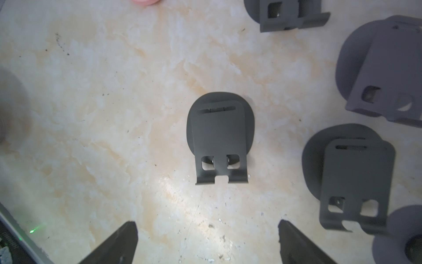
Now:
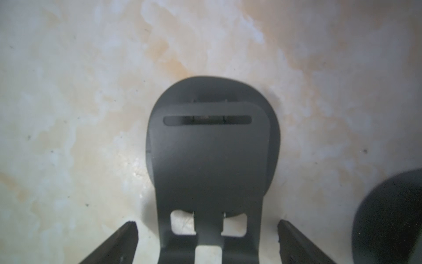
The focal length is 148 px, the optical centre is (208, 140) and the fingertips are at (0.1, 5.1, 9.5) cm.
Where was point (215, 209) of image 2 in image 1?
[222, 153]
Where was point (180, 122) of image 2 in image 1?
[204, 112]
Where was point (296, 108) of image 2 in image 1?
[261, 102]
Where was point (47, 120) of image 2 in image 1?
[137, 121]
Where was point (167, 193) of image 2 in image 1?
[199, 147]
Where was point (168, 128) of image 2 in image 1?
[199, 115]
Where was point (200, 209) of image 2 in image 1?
[215, 154]
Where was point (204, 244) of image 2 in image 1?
[219, 175]
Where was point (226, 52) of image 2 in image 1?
[223, 80]
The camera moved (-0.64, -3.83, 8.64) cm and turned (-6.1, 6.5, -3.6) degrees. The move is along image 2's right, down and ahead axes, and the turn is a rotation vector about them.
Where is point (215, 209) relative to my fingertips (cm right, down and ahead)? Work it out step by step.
Same point in image 1: (222, 153)
Lens distortion: small
Without the rotation = (222, 153) rotated by (6.1, -6.5, 3.6) degrees = (205, 138)
Shift in y = 138 - 209 = -71 px
Pixels from centre = 138 - 140 = -2 px
Depth = (focal length × move down - pixels from centre × move ahead) / shift = (148 × (-3.83) - (-2) × 8.64) / (-71) = (-566.84 - (-17.28)) / (-71) = -549.56 / (-71) = 7.7 cm
Right of the camera ≈ 0.4 cm
Down from the camera ≈ 3.4 cm
Offset = (right, down, depth) - fingertips = (0.4, 3.4, 7.7) - (0.1, 5.1, 9.5) = (0.3, -1.7, -1.8) cm
Would the fingertips close on that exact spot? no
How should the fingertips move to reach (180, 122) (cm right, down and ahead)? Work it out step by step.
Same point in image 1: (204, 112)
Lens distortion: small, but non-square pixels can throw off triangulation
Depth ≈ 8.0 cm
Right of the camera = (x - centre x) × depth / focal length = (180 - 208) × 8.0 / 148 = -1.5 cm
Down from the camera = (y - centre y) × depth / focal length = (122 - 140) × 8.0 / 148 = -1.0 cm
Offset = (right, down, depth) - fingertips = (-1.5, -1.0, 8.0) - (0.1, 5.1, 9.5) = (-1.6, -6.1, -1.5) cm
Would the fingertips close on that exact spot? no
